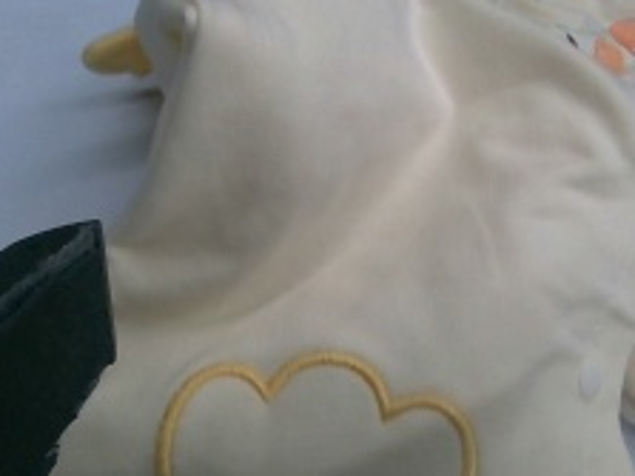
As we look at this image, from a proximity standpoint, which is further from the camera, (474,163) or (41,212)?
(41,212)

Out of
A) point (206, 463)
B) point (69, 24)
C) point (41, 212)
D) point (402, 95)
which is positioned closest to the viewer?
point (206, 463)

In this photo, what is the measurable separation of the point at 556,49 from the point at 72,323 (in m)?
0.130

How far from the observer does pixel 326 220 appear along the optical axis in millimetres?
140

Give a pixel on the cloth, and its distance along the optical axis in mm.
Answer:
(394, 186), 150 mm

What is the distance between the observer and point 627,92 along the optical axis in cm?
15.1

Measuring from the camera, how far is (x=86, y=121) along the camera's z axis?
8.65 inches

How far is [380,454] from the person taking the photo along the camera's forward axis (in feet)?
0.411

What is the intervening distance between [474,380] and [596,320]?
38 millimetres

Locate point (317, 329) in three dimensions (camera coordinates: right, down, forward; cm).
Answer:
(0.0, 2.0, 13.5)

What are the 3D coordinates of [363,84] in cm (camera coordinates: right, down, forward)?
(1.0, -3.5, 13.8)

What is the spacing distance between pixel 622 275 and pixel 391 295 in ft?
0.192

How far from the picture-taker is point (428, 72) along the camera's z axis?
0.158 meters

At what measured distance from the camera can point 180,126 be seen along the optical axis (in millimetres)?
117

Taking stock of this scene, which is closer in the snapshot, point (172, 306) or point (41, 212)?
point (172, 306)

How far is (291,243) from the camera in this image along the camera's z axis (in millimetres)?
137

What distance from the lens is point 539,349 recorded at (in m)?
0.136

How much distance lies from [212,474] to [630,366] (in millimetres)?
124
